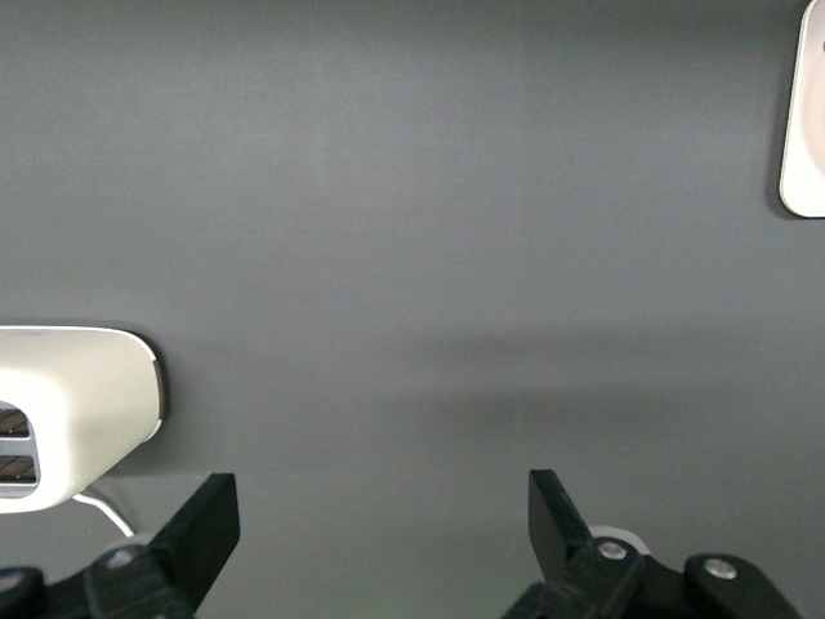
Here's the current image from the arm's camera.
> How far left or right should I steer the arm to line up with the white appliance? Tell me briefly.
Roughly 28.3 centimetres left for the white appliance.
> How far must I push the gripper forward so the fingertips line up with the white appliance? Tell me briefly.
The white appliance: 25.1 centimetres.
